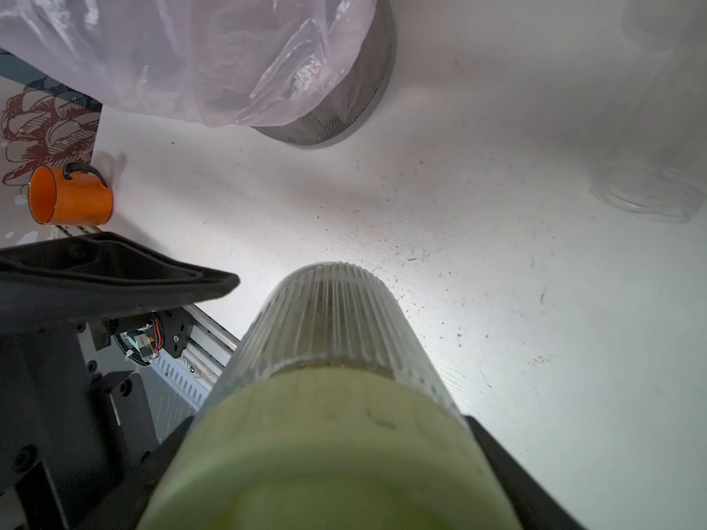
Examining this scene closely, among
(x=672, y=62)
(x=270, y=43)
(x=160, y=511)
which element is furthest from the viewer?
(x=672, y=62)

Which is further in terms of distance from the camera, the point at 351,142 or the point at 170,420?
the point at 170,420

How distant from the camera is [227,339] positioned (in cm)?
41.8

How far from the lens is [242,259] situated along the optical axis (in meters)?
0.405

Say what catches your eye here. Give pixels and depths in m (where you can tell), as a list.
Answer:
- grey mesh bin (341,114)
- orange mug (72,196): 0.429 m
- table (498,297): 0.306 m
- pinkish see-through bag (176,60)
- jar (334,321)
- pale green lid (328,450)

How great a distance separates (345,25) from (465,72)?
19.9cm

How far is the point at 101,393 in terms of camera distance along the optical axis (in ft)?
0.426

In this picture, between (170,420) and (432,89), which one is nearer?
(432,89)

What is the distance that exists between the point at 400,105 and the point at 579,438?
34.6 cm

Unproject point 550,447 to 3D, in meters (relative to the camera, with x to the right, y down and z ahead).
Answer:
(0.182, 0.160, 0.299)

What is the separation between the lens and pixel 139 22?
0.114m

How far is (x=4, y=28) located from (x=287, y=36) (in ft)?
0.417

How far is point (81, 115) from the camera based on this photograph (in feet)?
1.715

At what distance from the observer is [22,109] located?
45.1 centimetres

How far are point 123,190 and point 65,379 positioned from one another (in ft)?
1.615

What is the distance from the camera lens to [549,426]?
29.8 centimetres

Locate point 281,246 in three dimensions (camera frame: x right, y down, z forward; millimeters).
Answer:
(-96, -23, 384)

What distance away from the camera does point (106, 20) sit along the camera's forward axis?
10.8 centimetres
